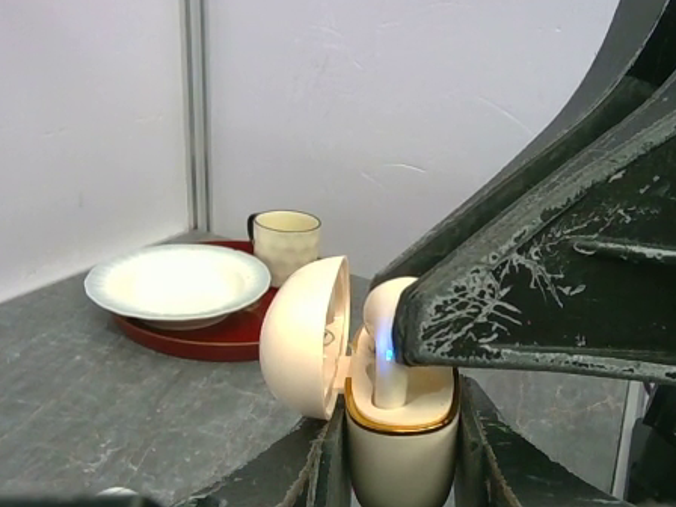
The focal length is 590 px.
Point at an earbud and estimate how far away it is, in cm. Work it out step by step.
Location: (390, 396)
Endpoints: (381, 408), (390, 280)
Apparent size = √((390 - 381)² + (408 - 280)²) = 128 px
True size ≈ 2.4 cm
Depth = focal length · true size / apparent size = 590 · 2.4 / 128 = 11.1 cm
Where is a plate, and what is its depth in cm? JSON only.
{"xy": [171, 285], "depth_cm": 73.5}
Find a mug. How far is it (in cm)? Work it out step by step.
Location: (285, 237)
Endpoints: (254, 248), (319, 248)
Apparent size = 319 - 254 = 65 px
True size ≈ 8.5 cm
Depth = focal length · true size / apparent size = 590 · 8.5 / 65 = 77.2 cm
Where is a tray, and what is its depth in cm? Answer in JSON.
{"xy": [231, 340], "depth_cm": 66.8}
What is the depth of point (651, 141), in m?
0.104
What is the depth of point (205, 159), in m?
0.957
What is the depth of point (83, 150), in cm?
77.5
